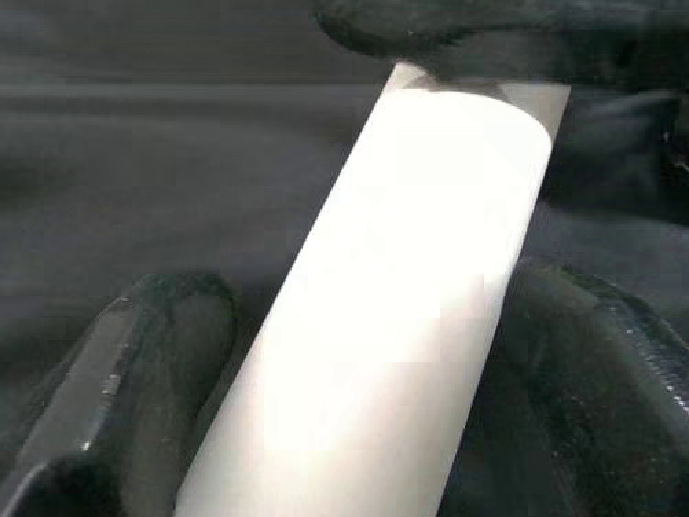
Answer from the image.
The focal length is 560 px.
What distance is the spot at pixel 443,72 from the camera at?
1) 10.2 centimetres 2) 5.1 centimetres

1) 10.2 centimetres

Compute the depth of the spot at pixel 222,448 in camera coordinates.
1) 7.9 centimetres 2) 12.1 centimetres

1) 7.9 centimetres

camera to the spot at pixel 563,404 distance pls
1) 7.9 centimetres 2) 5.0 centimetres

1) 7.9 centimetres

